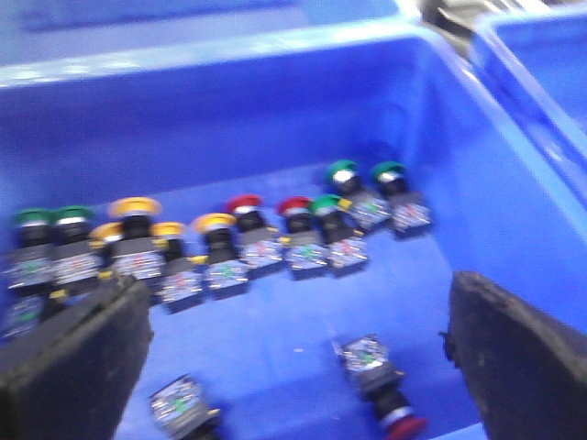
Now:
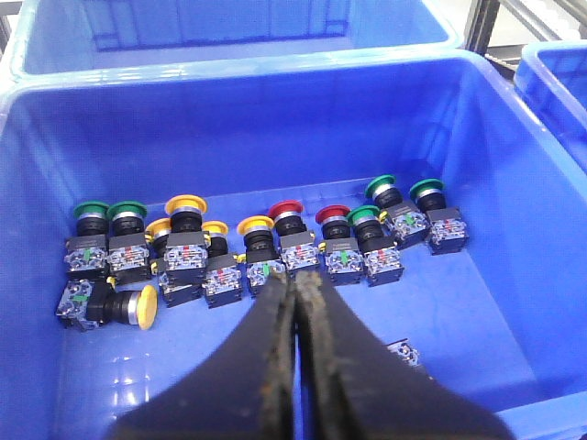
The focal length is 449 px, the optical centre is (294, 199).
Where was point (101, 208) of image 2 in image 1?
[43, 214]
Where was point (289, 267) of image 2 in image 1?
[251, 266]
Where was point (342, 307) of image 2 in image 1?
on the gripper
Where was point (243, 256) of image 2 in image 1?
[205, 257]
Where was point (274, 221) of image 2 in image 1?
[234, 217]
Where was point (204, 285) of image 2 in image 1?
[163, 292]
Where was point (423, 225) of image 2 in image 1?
[386, 213]
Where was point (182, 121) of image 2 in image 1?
[124, 117]
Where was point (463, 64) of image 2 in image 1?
[417, 43]
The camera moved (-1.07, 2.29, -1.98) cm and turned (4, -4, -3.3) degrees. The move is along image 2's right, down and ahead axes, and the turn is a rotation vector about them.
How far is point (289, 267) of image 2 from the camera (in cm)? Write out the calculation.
Match in image 1: (251, 266)
Lens distortion: small
Without the rotation = (251, 266) rotated by (-4, 4, 3.3) degrees = (277, 296)
Shift in y = 296 - 267 = 29 px
Pixels from centre = 296 - 199 = 97 px
Depth = (focal length × move down - pixels from centre × move ahead) / shift = (449 × 2.29 - 97 × (-1.98)) / 29 = (1028.21 - (-192.06)) / 29 = 1220.27 / 29 = 42.1 cm
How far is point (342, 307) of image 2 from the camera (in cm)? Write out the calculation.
Match in image 1: it moves with the camera, so can't triangulate
Depth ≈ 9.6 cm
